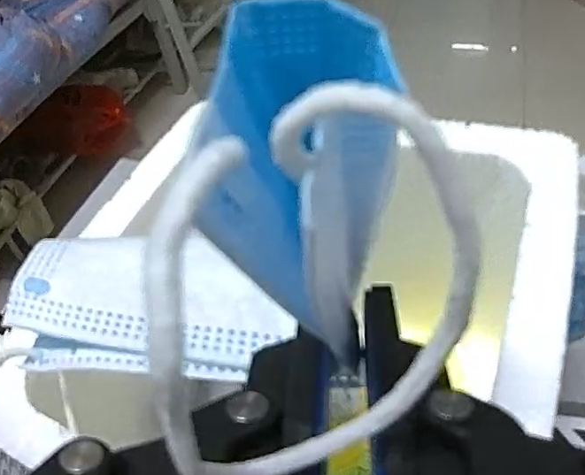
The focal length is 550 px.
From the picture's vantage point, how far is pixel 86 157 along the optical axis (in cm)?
189.1

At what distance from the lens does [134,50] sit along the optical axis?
2.25m

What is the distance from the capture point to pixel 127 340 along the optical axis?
0.13m

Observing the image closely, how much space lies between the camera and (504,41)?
1.94 m

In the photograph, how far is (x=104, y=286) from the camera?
0.14 metres

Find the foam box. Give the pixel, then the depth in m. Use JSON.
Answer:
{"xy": [548, 268], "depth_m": 0.149}

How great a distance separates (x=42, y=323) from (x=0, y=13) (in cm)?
142.1

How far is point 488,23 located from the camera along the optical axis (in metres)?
2.06

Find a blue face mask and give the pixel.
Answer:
(295, 162)

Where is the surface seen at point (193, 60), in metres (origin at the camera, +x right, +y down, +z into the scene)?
(-0.346, -0.591, 1.756)

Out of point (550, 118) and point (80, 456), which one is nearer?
point (80, 456)

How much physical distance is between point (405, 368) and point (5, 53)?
4.360 feet

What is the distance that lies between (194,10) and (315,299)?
2170mm

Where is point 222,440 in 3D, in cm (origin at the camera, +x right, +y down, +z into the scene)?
(-1.1, 3.0, 7.5)

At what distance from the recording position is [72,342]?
0.436ft

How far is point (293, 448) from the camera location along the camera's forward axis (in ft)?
0.24

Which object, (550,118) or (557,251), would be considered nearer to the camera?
(557,251)

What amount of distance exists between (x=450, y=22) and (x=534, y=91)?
2.067ft

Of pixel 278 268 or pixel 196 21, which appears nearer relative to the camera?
pixel 278 268
